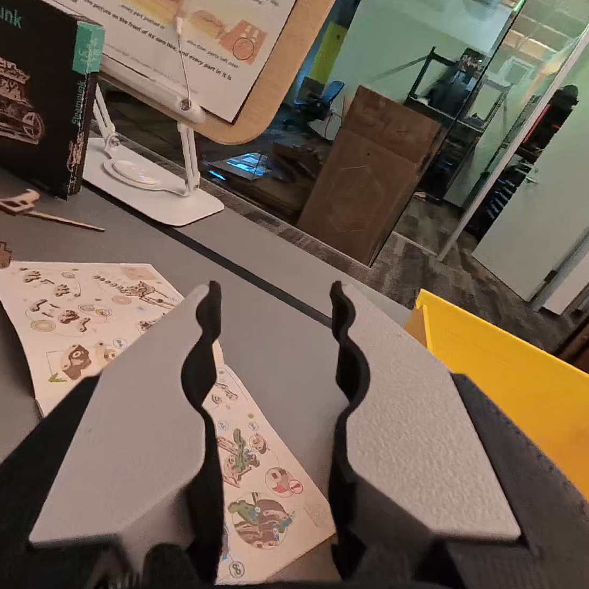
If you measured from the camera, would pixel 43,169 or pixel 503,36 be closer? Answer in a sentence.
It looks like pixel 43,169 is nearer.
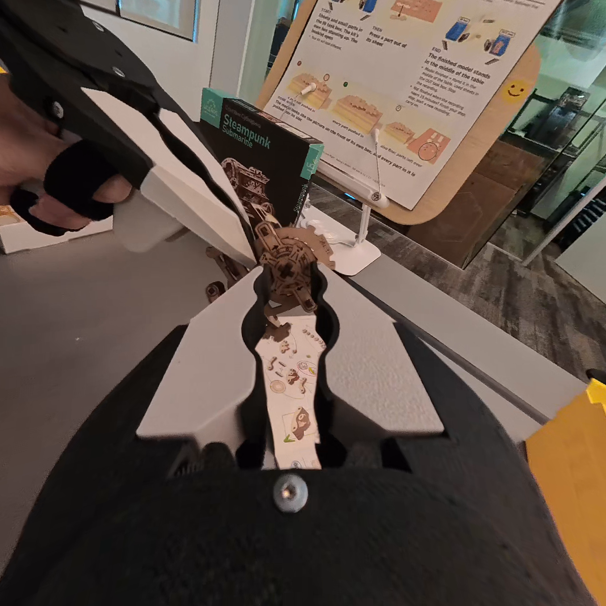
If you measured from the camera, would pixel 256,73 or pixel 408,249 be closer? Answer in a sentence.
It looks like pixel 408,249 is nearer.
